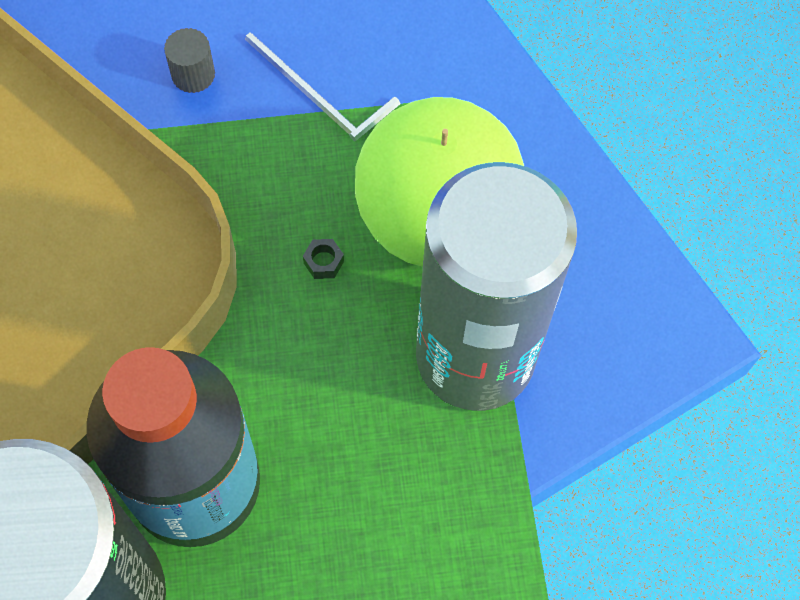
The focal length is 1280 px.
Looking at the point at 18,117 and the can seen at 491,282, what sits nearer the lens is the can seen at 491,282.
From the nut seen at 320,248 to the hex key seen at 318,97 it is 0.080 m.
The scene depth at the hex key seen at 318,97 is 0.614 m.
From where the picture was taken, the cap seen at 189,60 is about 0.599 m away.
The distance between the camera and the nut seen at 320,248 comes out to 0.583 m.
